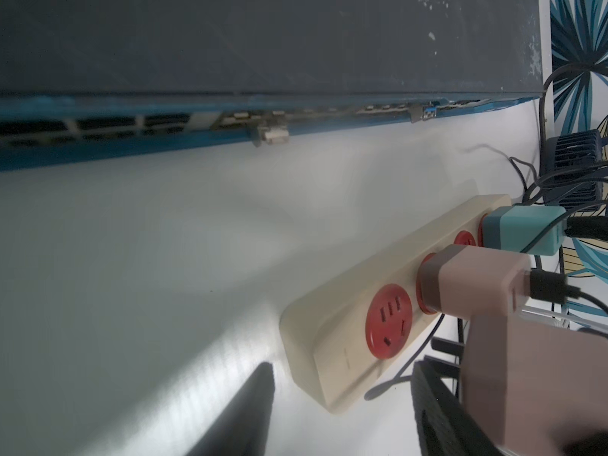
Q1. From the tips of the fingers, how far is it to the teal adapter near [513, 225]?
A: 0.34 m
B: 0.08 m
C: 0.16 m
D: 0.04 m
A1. C: 0.16 m

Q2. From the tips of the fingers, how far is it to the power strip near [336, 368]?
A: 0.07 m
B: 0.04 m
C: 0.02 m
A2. C: 0.02 m

